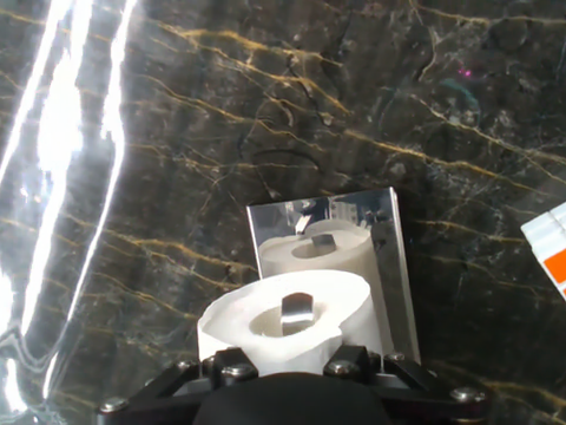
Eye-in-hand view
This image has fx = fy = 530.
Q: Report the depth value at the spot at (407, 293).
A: Around 33.9 cm.
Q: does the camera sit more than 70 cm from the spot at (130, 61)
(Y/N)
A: N.
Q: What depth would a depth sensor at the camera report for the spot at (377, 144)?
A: Around 32.7 cm.
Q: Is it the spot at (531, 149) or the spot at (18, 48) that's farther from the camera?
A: The spot at (18, 48).
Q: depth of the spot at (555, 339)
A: Around 33.0 cm.
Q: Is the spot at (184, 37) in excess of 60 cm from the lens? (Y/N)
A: N.
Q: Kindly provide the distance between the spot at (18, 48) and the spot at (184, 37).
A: Around 12.2 cm.
